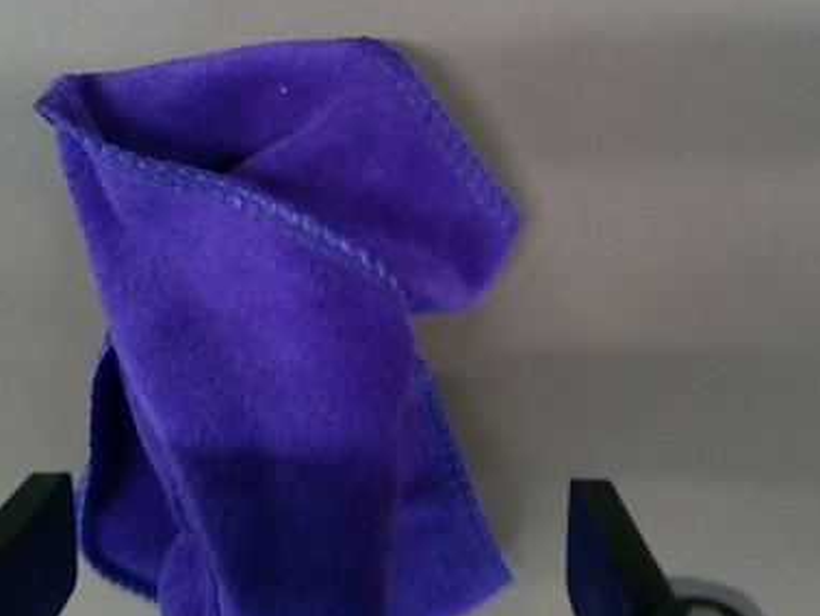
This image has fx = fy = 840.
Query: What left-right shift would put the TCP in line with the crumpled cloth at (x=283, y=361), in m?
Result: Left: 0.008m.
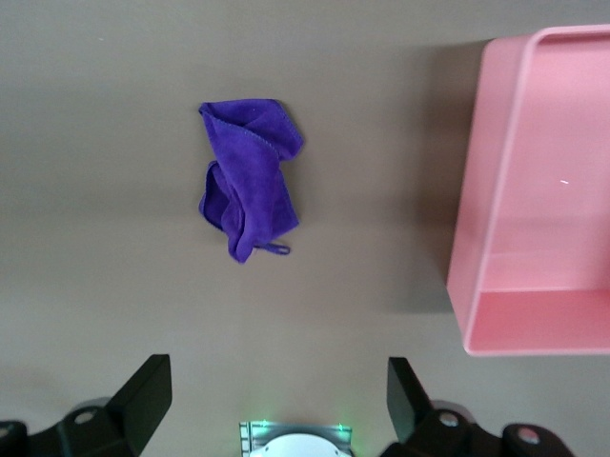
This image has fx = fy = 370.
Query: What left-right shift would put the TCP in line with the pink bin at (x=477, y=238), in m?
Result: Right: 0.182m.
